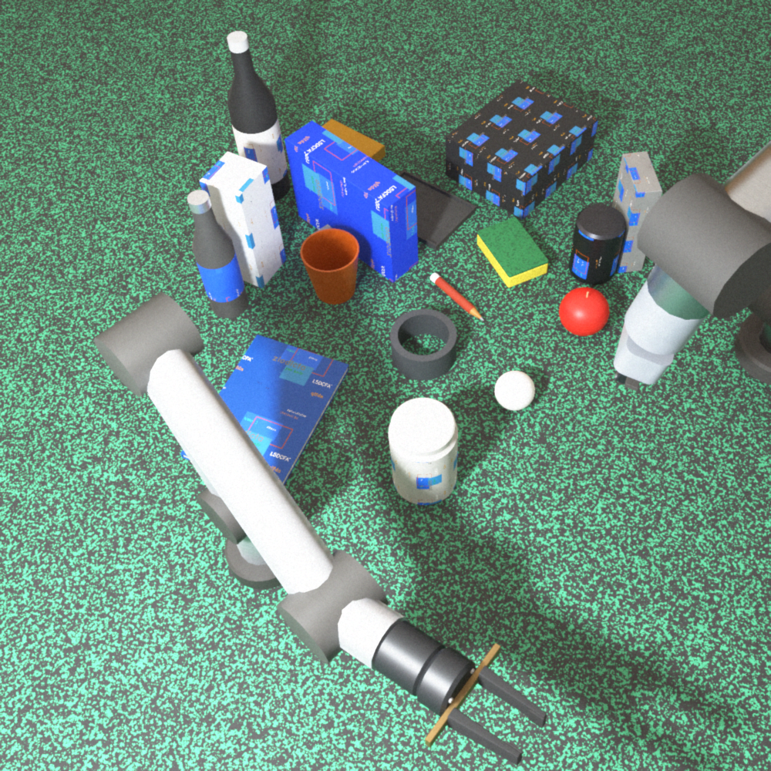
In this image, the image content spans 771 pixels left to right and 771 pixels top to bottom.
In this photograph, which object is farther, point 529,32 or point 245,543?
point 529,32

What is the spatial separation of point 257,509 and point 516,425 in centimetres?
52.9

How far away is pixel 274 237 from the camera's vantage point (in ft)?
4.721

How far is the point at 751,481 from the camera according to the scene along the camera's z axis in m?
1.224

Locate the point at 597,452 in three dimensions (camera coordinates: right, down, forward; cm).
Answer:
(29.6, 9.3, 126.3)

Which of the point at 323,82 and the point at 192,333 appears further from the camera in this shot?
the point at 323,82

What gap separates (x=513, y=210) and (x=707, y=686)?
2.659 feet

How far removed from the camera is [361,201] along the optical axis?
53.88 inches

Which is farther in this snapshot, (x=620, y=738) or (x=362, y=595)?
(x=620, y=738)

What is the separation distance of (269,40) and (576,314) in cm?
95.0

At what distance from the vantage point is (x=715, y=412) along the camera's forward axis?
1.289 meters

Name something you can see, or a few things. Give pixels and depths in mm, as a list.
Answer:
- book [281, 398]: 1330 mm

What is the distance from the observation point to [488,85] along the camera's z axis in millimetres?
1731

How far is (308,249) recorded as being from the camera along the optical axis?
4.619ft

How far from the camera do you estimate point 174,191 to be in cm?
161.1

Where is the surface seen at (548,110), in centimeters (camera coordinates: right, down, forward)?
(27.9, -47.0, 154.8)

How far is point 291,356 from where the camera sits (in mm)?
1373

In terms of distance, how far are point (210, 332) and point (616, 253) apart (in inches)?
25.23
